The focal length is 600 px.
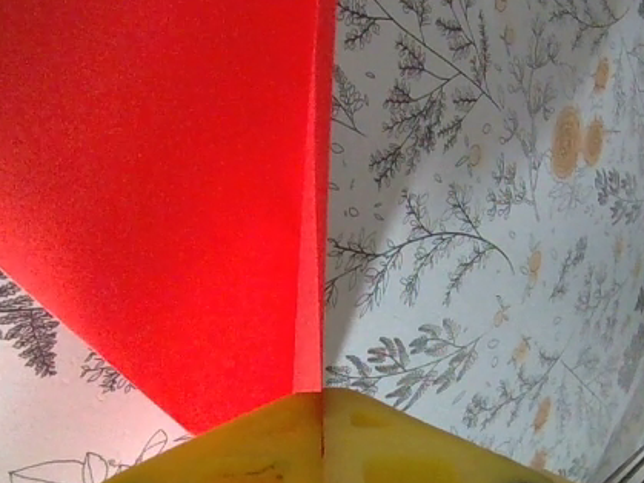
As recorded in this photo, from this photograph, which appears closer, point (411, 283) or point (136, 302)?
point (136, 302)

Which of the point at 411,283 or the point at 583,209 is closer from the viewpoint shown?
the point at 411,283

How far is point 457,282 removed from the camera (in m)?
0.260

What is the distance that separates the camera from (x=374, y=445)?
7.5 cm

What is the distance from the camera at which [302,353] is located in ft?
0.582

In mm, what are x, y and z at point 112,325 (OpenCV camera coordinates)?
(-49, 20, 141)

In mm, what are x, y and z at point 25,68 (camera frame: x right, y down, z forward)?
(-59, -34, 115)

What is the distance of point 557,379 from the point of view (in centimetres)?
37.6

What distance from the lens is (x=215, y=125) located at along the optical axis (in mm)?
148

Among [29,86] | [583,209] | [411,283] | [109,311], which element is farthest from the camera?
[583,209]

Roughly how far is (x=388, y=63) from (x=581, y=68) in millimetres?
169

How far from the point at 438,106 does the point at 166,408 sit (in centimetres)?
14.3

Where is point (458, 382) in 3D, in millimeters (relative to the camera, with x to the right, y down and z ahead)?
(62, 64, 279)

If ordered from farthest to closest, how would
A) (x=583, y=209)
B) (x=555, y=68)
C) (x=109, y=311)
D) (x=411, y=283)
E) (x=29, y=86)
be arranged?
(x=583, y=209) → (x=555, y=68) → (x=411, y=283) → (x=109, y=311) → (x=29, y=86)

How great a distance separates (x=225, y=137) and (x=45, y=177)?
4.5 cm

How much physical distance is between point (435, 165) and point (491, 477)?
0.174 metres

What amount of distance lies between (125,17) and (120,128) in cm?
2.4

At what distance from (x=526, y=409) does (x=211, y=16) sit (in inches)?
11.46

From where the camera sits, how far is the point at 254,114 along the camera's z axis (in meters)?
0.155

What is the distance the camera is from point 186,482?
0.069 m

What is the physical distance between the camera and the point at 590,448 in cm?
45.7

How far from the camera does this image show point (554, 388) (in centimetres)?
37.4

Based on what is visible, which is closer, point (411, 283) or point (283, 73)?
point (283, 73)
